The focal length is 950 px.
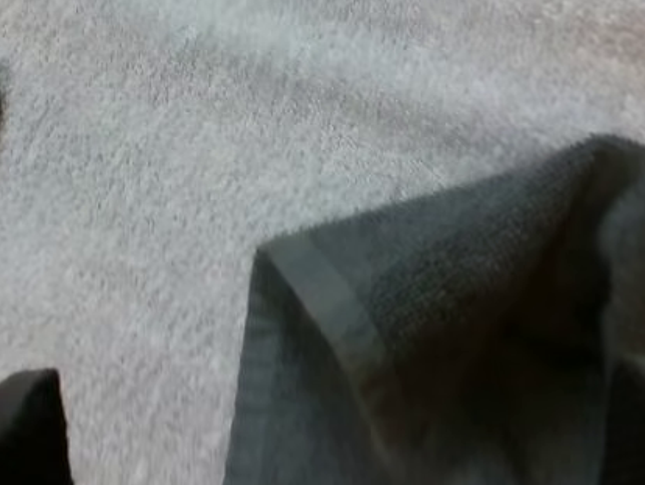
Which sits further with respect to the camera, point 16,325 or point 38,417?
point 16,325

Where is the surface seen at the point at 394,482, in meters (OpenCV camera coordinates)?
(0.023, 0.075, 0.302)

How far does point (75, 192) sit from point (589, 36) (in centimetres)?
19.6

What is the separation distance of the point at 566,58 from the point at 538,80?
0.011 metres

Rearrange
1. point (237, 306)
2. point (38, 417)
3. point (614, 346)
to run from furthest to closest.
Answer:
point (237, 306) → point (614, 346) → point (38, 417)

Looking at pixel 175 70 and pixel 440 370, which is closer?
pixel 440 370

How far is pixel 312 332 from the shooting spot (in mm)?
319

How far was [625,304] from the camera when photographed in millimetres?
276

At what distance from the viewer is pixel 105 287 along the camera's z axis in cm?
35.4

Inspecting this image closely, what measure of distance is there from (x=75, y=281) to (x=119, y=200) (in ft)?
0.115

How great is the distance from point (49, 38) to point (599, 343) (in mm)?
243

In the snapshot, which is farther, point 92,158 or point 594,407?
point 92,158

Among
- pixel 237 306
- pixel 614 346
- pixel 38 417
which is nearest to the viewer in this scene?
pixel 38 417

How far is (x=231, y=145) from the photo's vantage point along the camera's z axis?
0.347m

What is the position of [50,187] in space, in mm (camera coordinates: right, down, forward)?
(-107, -21, 369)

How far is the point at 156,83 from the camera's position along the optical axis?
0.362 meters

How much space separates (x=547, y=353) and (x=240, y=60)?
154mm

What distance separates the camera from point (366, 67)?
33.6 centimetres

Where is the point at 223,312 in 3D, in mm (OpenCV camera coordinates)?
(-35, 25, 337)

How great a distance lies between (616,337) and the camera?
27.7 centimetres

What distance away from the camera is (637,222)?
10.89 inches

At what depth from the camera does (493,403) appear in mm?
295

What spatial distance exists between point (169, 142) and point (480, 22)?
12.2cm
